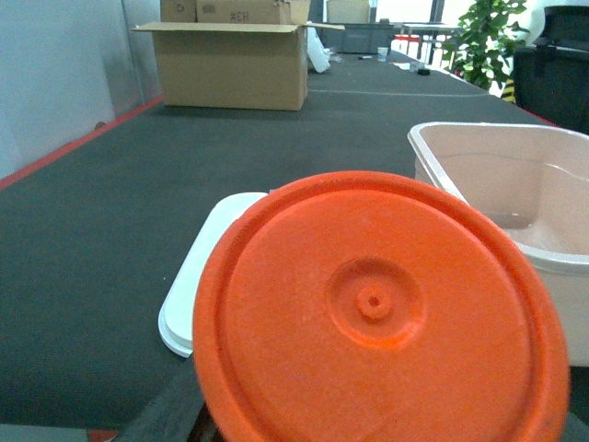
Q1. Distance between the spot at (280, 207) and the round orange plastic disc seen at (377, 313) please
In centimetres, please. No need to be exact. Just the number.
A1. 3

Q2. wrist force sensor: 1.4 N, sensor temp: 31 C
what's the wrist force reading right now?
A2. The wrist force sensor reads 1.4 N.

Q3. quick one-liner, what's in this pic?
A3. A round orange-red plastic object up close over a dark work surface, with a pale bin, a flat white item and cardboard boxes around it.

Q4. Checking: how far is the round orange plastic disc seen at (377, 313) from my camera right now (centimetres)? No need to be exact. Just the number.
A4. 7

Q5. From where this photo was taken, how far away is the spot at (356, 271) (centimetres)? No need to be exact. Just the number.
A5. 7

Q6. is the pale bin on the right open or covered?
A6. It's open at the top.

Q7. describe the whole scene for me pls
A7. A round orange-red plastic object fills the lower foreground, close to the camera, above a long dark work surface. A flat white item with rounded corners lies behind it, and a pale open bin stands on the right. Cardboard boxes sit further back on the left, with a green plant at the upper right.

